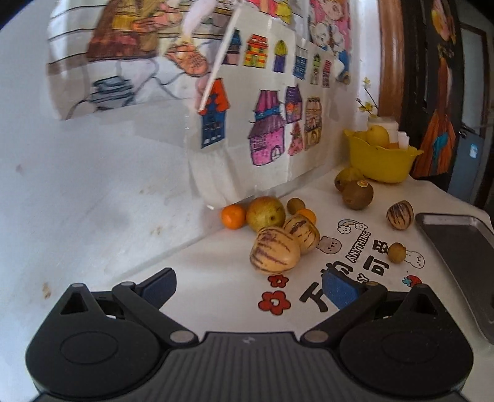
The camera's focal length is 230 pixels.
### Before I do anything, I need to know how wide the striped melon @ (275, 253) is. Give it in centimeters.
My estimate is 4.9 cm.

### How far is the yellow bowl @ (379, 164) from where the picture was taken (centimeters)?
It's 45.6 cm away.

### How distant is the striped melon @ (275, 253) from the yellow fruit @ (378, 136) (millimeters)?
Approximately 383 mm.

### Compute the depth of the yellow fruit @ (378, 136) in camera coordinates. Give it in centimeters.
Approximately 41.7 cm.

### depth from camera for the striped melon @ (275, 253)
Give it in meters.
0.218 m, roughly.

